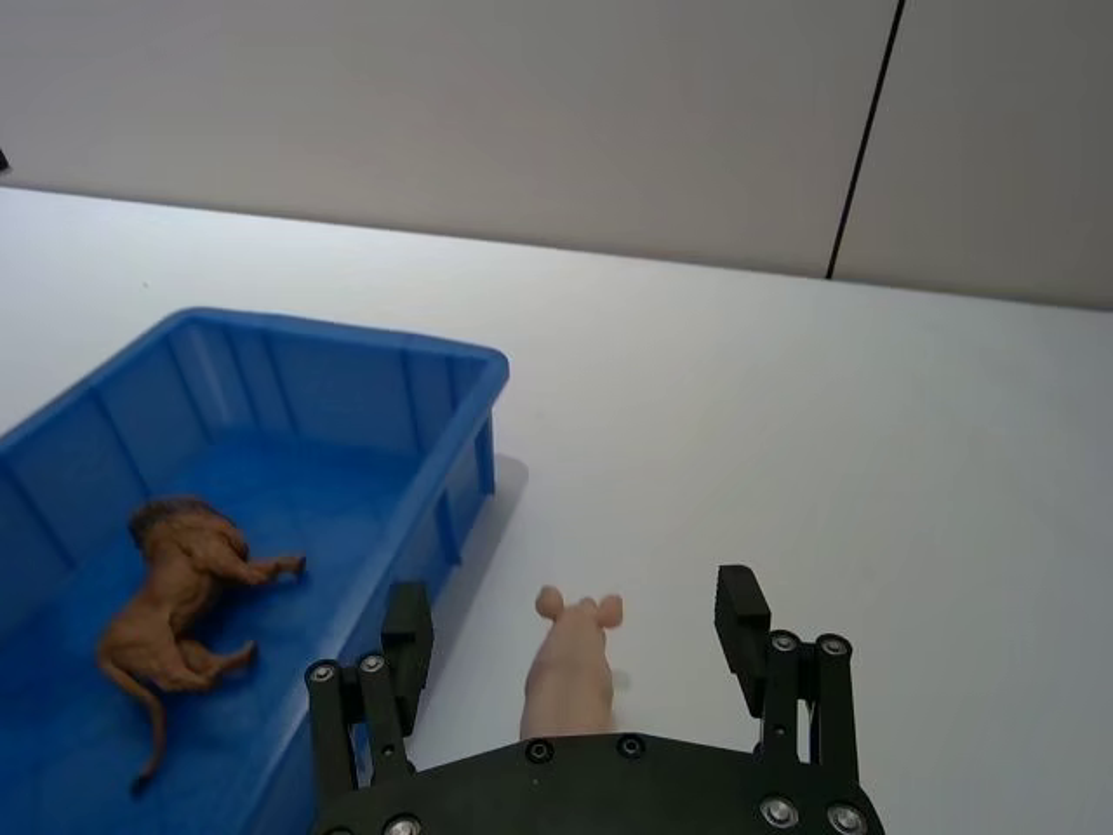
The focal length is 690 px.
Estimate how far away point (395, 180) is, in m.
0.56
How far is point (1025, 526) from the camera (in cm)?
32.8
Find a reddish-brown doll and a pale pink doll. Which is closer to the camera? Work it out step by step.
Reddish-brown doll: at (176, 609), depth ≈ 25.8 cm
Pale pink doll: at (573, 668), depth ≈ 21.9 cm
Comparison: 21.9 < 25.8
Closer to the camera: pale pink doll
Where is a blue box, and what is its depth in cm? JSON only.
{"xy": [333, 336], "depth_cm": 32.9}
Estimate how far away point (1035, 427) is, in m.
0.39
